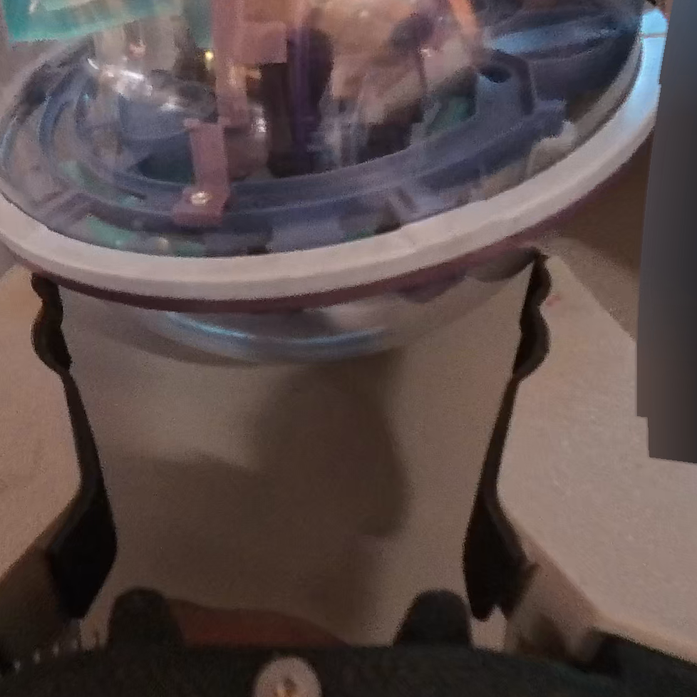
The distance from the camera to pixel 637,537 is 7 cm.
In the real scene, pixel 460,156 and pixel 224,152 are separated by 4 cm, point to point.
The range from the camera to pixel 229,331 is 10 cm.
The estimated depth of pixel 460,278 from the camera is 9 cm.
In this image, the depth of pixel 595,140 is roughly 9 cm.
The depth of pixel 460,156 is 8 cm.
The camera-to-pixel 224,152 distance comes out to 8 cm.
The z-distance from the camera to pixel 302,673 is 5 cm.
